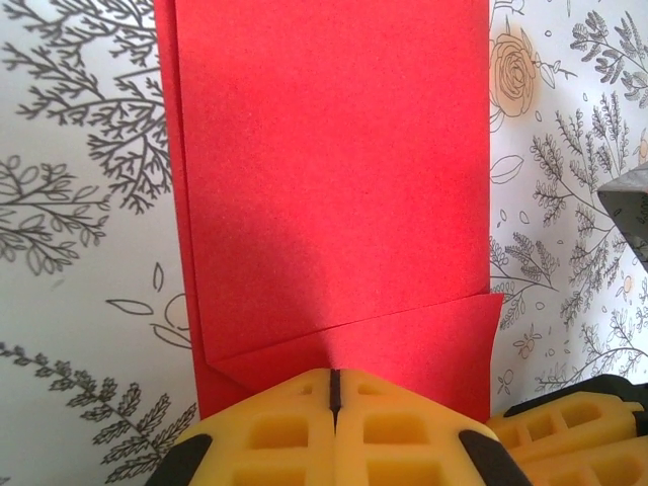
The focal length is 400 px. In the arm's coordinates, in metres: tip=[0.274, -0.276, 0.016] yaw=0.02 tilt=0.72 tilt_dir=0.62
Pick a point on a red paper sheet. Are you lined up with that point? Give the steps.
Red paper sheet: pixel (334, 182)
Spot straight below the gripper: (327, 383)
Offset right in the image ≈ 0.002 m
Offset up in the image ≈ 0.049 m
Image right, in the arm's axes = (cos(yaw), sin(yaw)) = (cos(0.02), sin(0.02)) = (1.000, 0.020)
Image up, in the arm's axes = (-sin(yaw), cos(yaw)) = (-0.020, 1.000)
Move = offset right * image right + offset up * image up = 0.002 * (1.000, 0.020) + 0.049 * (-0.020, 1.000) = (0.001, 0.049) m
Target = tip + move = (0.274, -0.276) + (0.001, 0.049) = (0.275, -0.227) m
Distance to move = sqrt(0.001^2 + 0.049^2) = 0.049 m
Lined up (within 0.02 m)? 0.049 >= 0.02, so no
